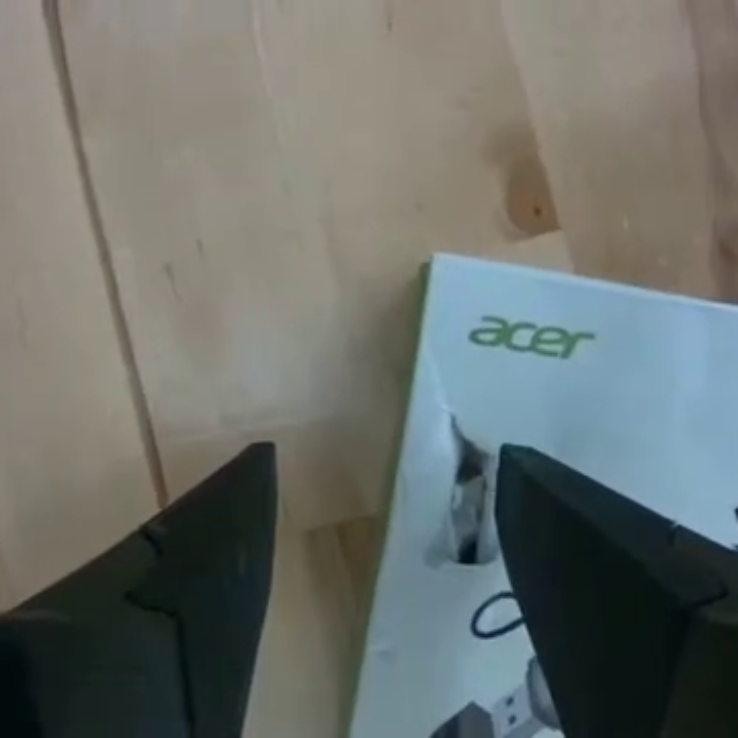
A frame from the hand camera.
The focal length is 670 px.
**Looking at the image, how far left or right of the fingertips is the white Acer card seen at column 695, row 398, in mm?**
Roughly 49 millimetres right for the white Acer card seen at column 695, row 398.

